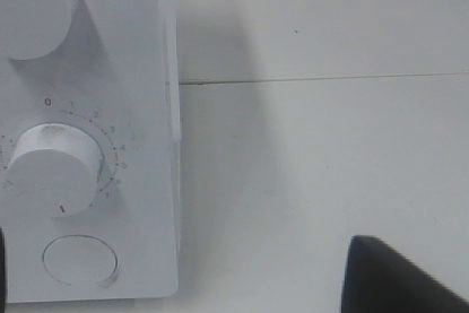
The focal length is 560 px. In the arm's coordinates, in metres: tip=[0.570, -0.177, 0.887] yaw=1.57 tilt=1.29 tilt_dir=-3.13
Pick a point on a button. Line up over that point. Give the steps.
Button: at (80, 261)
Spot straight below the gripper: below the picture
Error right in the picture ≈ -0.048 m
Error up in the picture ≈ 0.101 m
Picture right, in the arm's axes = (cos(yaw), sin(yaw)) = (cos(1.57), sin(1.57)) = (0.001, 1.000)
Picture up, in the arm's axes = (-sin(yaw), cos(yaw)) = (-1.000, 0.001)
Move = error right × picture right + error up × picture up = -0.048 × (0.001, 1.000) + 0.101 × (-1.000, 0.001) = (-0.101, -0.048) m
New position = tip + move = (0.570, -0.177) + (-0.101, -0.048) = (0.469, -0.225) m
Length of the move = √((-0.101)² + (-0.048)²) = 0.112 m
Lined up to begin with (within 0.02 m)? 0.112 ≥ 0.02, so no
